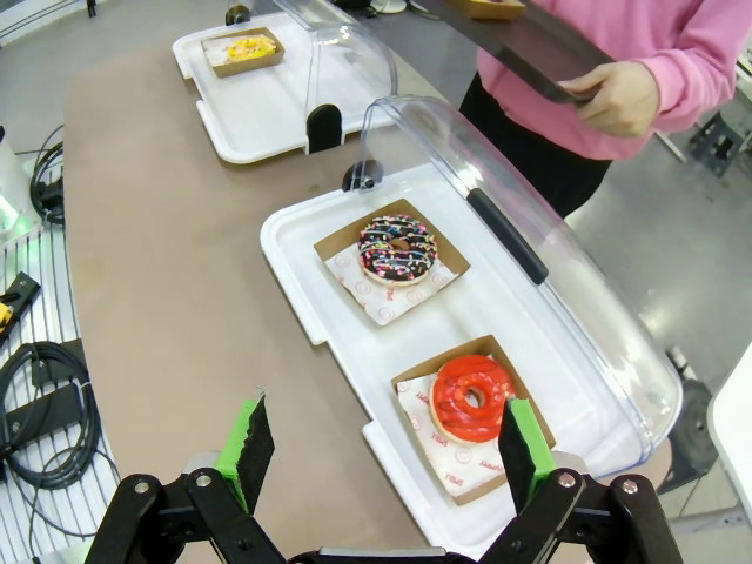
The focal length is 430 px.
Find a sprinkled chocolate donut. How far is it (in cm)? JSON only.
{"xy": [395, 246], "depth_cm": 49.4}
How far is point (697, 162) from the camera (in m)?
2.488
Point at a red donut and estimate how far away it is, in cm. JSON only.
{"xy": [468, 376], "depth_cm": 42.0}
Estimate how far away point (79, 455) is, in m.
0.468
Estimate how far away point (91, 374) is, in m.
0.405
